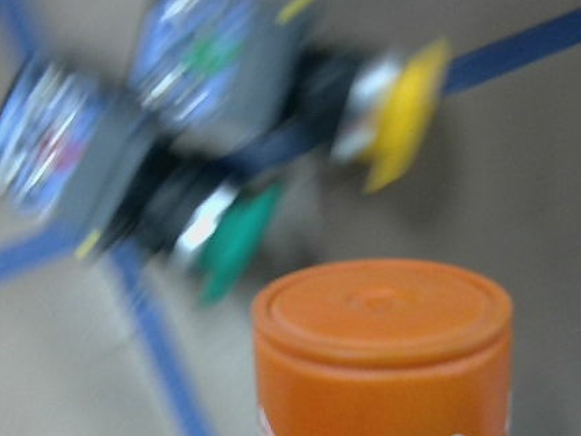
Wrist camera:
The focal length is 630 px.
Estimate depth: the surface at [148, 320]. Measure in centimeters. 22 centimeters.
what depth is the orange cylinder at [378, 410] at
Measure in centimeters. 9 centimeters.
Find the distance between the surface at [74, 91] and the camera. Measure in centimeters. 18 centimeters.
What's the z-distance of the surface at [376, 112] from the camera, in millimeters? 172 millimeters.
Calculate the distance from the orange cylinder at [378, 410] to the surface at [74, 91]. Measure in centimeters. 13 centimeters.
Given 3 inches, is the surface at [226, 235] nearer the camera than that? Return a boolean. False
